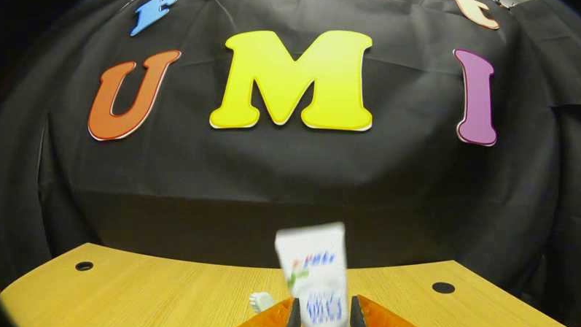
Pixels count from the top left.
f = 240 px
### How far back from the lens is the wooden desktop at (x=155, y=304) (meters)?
0.286 m.

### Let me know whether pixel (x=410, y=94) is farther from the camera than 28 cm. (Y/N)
Y.

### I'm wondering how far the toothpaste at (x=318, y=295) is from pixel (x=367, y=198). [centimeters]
39.1 cm.

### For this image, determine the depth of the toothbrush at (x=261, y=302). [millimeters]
125 mm.

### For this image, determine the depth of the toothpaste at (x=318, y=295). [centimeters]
10.9 cm.

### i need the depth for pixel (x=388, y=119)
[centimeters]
48.1 cm.

